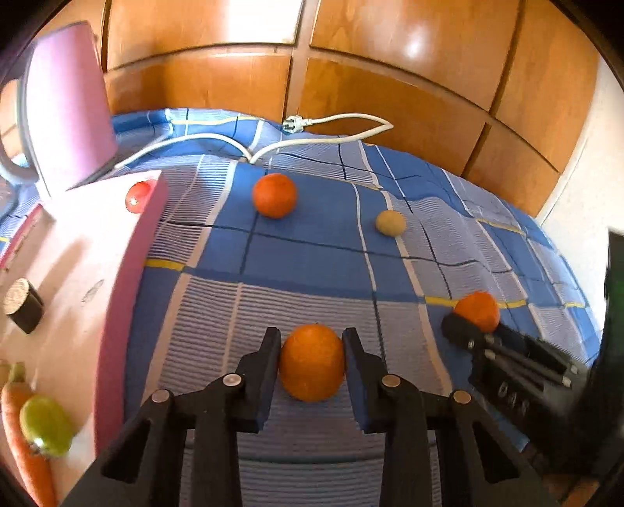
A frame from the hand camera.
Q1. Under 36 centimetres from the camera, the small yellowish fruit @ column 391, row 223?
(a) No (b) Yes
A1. (b)

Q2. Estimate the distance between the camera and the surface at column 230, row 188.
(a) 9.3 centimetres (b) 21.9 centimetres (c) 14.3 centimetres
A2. (b)

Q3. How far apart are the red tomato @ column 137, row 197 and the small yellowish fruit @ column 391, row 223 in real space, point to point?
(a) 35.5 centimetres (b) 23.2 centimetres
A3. (b)

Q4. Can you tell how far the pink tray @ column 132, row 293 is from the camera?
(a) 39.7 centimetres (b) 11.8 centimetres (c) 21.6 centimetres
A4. (b)

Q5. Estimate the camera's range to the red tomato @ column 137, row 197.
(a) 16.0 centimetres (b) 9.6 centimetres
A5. (a)

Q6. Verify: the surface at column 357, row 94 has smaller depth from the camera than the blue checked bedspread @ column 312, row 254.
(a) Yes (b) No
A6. (b)

